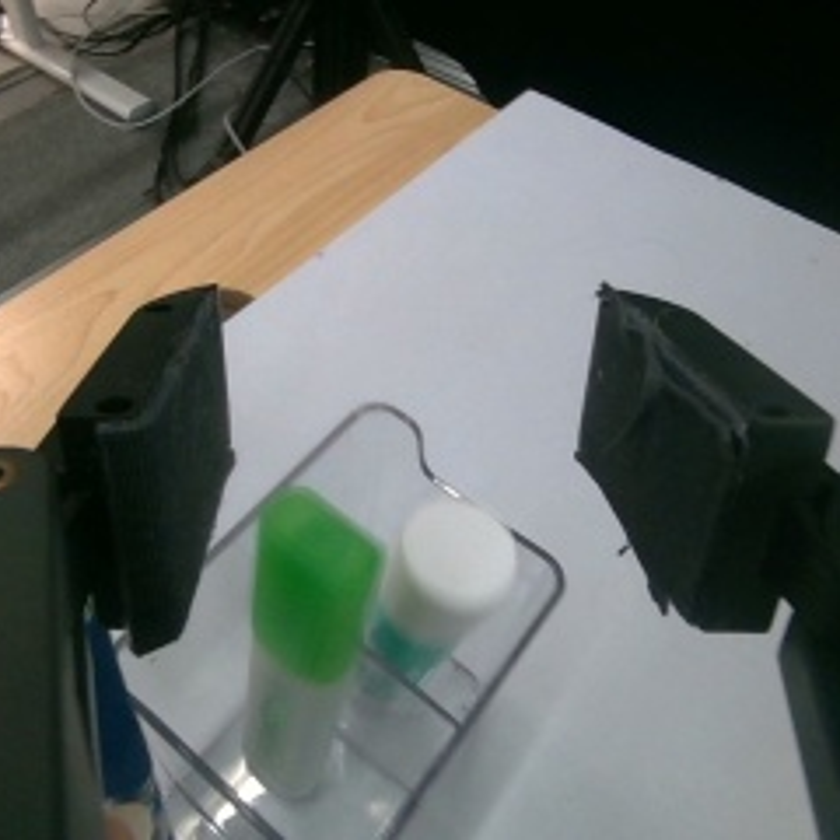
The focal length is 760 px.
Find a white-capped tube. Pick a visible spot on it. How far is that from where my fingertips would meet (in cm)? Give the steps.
Where the fingertips would meet: pixel (390, 387), depth ≈ 10.8 cm
White-capped tube: pixel (439, 586), depth ≈ 15.9 cm
Forward = object depth - fingertip depth = 15.9 - 10.8 = 5.1 cm
Right of the fingertips ≈ 1.3 cm
Down from the fingertips ≈ 3.9 cm
Distance = √(forward² + right² + down²) = √(5.1² + 1.3² + 3.9²) = 6.6 cm
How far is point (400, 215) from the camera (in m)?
0.38
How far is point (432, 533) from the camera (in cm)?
16.5
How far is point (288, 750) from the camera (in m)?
0.20
